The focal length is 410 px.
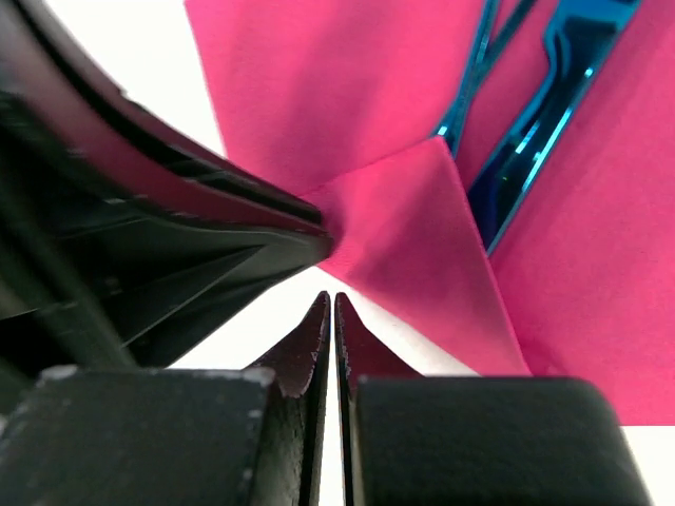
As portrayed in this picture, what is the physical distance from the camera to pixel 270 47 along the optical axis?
6.50 inches

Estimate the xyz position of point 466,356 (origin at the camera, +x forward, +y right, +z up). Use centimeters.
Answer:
(15.0, 4.6, -3.8)

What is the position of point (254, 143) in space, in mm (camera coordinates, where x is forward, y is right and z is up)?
(177, -36, 47)

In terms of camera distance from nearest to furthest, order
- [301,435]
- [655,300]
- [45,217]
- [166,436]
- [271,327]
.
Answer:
[166,436], [301,435], [45,217], [655,300], [271,327]

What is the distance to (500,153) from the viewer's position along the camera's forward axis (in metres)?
0.133

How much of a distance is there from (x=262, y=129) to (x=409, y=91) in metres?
0.064

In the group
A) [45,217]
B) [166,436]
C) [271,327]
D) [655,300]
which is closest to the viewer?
[166,436]

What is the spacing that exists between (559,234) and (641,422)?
67 millimetres

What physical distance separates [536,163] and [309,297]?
0.335 ft

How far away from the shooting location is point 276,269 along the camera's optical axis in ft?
0.488

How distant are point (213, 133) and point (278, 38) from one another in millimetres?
50

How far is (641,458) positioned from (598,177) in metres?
0.094

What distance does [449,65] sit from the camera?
13.8 centimetres

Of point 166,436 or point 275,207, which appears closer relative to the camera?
point 166,436

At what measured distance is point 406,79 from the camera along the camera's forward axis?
5.71 inches

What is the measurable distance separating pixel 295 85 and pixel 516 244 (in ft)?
0.337

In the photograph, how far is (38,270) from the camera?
78 millimetres

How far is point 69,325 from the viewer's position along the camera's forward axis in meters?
0.092

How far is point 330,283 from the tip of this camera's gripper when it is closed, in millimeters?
24

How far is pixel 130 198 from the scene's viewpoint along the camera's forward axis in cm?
8.2

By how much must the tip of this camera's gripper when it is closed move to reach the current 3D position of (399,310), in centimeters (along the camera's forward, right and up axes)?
(1.0, 2.6, -0.4)

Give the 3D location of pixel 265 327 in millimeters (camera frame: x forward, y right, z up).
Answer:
(193, -35, -35)

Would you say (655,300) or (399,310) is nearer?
(655,300)

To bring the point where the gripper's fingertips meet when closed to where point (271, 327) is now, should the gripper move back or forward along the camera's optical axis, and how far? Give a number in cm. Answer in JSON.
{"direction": "forward", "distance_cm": 4.2}

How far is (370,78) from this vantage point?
150 mm

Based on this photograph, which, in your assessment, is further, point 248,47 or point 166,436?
point 248,47

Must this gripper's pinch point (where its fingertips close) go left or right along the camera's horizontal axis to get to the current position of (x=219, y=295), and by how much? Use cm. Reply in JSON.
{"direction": "left", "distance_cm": 3.8}
